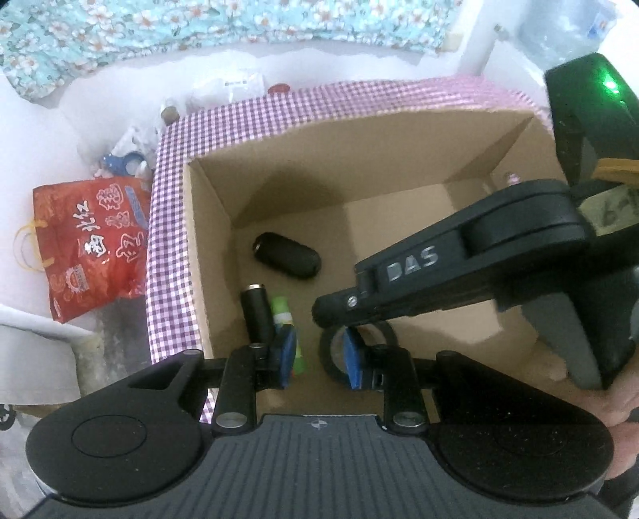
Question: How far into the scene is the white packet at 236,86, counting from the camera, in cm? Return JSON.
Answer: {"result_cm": 69.2}

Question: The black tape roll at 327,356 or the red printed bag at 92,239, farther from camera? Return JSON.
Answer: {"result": "red printed bag"}

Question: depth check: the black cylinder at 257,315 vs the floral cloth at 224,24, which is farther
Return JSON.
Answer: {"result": "floral cloth"}

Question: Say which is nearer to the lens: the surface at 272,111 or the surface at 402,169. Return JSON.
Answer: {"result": "surface at 402,169"}

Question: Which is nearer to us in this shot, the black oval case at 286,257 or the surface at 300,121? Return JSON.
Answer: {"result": "black oval case at 286,257"}

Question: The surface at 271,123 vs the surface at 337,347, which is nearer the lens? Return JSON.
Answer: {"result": "surface at 337,347"}

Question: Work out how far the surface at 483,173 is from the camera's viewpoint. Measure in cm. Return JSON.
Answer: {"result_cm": 27.7}

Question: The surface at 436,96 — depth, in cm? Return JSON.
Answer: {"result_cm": 31.7}

